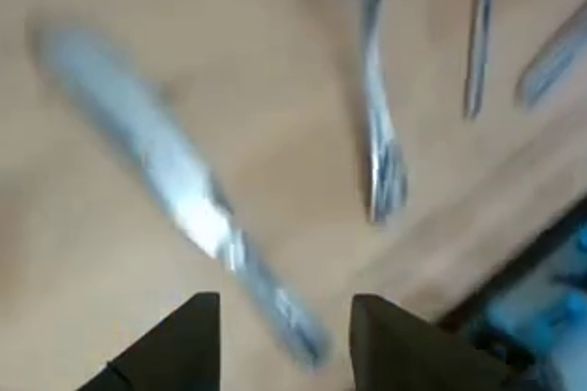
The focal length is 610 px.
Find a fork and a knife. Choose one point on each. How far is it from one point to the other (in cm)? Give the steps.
Fork: at (375, 57), depth ~ 24.1 cm
Knife: at (168, 188), depth ~ 21.0 cm
Difference across the image ~ 9.6 cm
Depth difference = 24.1 - 21.0 = 3.1 cm
Straight-line distance = sqrt(difference across the image**2 + depth difference**2) = sqrt(9.6**2 + 3.1**2) = 10.1 cm
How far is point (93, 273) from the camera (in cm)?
21.2
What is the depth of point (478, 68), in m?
0.29
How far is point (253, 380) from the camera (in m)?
0.30
